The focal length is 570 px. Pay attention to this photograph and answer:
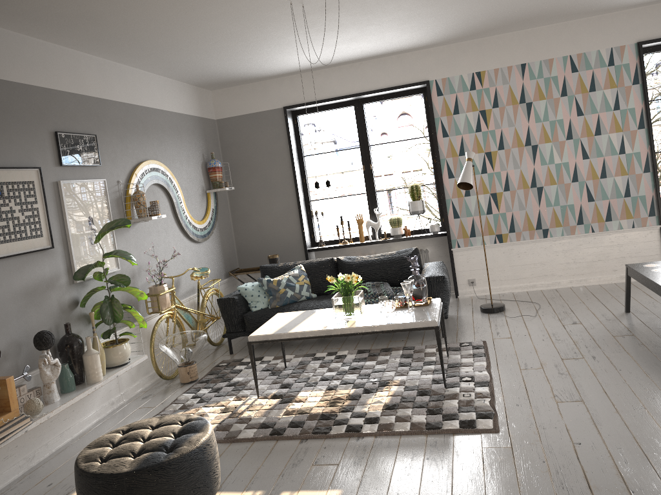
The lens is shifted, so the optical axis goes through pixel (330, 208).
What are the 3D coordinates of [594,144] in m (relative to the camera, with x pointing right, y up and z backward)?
(2.97, 0.72, -6.44)

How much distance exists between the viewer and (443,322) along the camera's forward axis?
4705mm

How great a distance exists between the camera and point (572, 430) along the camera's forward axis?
3.20m

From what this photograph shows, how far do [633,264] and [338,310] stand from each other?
2.77 m

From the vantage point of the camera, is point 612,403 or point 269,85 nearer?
point 612,403

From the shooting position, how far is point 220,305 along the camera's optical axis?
5814 millimetres

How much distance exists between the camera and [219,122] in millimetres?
7433

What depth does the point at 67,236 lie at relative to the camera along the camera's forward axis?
4405mm

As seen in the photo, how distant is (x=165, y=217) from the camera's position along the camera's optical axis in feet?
17.6

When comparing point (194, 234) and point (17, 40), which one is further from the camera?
point (194, 234)

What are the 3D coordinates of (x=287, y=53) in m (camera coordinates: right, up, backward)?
(-0.45, 1.63, -6.00)

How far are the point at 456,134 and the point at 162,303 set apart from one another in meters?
3.83

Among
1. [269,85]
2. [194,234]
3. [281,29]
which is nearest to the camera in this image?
[281,29]

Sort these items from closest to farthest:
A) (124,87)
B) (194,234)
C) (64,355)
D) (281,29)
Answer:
(64,355)
(281,29)
(124,87)
(194,234)

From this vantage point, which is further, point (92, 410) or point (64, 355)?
point (92, 410)

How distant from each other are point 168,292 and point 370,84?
11.4 ft

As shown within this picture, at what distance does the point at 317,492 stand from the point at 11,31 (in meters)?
3.75

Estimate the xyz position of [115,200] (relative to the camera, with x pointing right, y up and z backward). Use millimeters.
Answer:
(-1917, 75, -5100)

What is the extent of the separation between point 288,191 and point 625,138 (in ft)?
13.0

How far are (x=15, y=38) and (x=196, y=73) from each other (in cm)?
229

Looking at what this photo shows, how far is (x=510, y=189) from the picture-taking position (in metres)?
6.68

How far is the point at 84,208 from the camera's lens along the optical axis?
4636mm

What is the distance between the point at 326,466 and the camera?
3.20m
